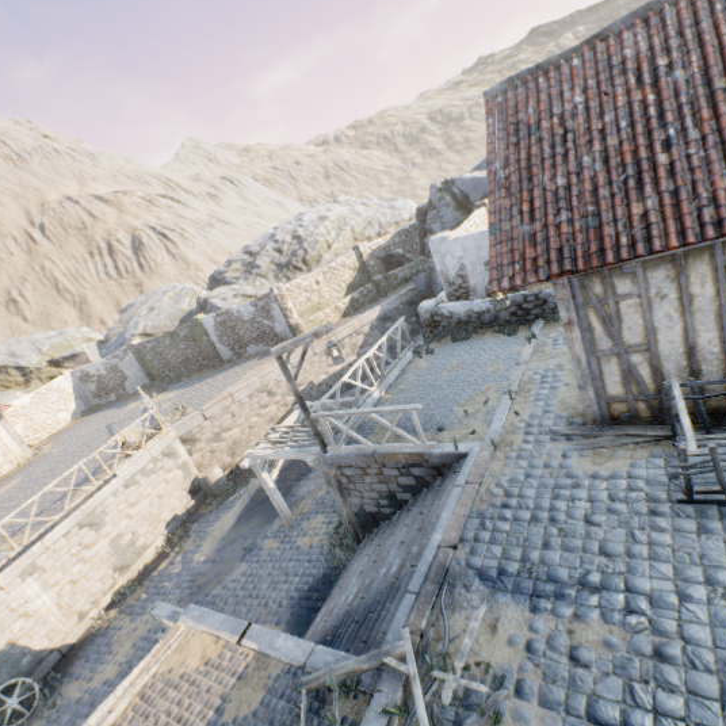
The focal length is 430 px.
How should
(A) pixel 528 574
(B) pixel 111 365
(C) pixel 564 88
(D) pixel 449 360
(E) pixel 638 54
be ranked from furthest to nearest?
(B) pixel 111 365 > (D) pixel 449 360 > (C) pixel 564 88 > (E) pixel 638 54 > (A) pixel 528 574

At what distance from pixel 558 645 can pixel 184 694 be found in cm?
518

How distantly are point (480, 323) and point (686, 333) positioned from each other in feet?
27.0

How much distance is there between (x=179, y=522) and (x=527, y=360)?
14721 mm

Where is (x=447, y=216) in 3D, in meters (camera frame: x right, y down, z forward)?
(4.50, -7.79, 23.57)

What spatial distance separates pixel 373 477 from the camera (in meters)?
10.6

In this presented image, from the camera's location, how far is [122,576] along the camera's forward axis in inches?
586

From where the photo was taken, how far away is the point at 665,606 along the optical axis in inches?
185

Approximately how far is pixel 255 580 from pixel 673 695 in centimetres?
1108

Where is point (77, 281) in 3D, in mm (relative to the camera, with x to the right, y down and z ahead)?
(-35148, -9991, 53174)

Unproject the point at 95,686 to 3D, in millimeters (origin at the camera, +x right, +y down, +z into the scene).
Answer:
(-7203, 8706, 11166)

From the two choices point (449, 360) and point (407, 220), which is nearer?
point (449, 360)

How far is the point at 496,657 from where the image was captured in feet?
15.9

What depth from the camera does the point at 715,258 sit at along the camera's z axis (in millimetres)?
5914

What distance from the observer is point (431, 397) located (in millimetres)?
11500

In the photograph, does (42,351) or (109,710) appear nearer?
(109,710)

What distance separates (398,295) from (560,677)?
20.8m

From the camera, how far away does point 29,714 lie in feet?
36.2

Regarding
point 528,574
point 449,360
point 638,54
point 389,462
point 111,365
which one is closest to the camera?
point 528,574

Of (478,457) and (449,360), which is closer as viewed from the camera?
(478,457)

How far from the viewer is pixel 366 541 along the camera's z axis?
37.7ft

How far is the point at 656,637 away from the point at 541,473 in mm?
3028

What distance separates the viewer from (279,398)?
20.7m
